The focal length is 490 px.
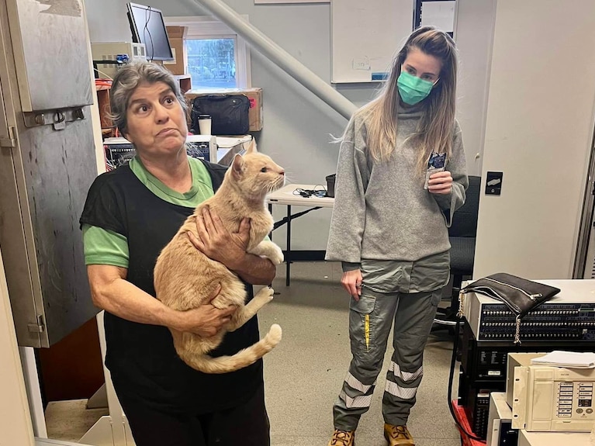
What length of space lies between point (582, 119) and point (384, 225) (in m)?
1.13

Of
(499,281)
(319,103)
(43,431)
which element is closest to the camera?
(43,431)

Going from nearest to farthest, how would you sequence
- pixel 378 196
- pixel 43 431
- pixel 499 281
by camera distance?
pixel 43 431 → pixel 378 196 → pixel 499 281

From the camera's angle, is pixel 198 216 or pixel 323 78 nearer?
pixel 198 216

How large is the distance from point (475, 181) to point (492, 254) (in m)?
0.91

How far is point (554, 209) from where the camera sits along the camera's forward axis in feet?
7.52

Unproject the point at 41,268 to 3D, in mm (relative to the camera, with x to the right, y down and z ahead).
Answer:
(-557, 100, 1048)

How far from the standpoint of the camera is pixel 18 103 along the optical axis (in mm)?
955

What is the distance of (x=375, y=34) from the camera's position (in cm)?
358

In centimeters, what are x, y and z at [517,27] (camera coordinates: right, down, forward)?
(93, -83, 211)

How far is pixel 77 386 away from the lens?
6.68ft

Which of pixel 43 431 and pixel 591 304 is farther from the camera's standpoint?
pixel 591 304

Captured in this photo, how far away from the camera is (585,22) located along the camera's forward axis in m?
2.07

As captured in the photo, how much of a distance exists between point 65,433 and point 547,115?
239 centimetres

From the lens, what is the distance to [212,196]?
0.93m

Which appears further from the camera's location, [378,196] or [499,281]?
[499,281]

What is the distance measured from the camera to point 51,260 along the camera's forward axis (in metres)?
1.06

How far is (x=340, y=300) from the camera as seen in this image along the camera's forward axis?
3274mm

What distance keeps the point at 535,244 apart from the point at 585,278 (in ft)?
0.88

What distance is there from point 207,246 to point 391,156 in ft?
3.08

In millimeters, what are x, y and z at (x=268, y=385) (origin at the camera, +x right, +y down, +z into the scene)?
(-148, 834, 2511)

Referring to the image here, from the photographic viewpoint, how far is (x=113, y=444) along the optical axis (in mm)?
1662

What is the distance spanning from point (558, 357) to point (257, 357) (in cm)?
120
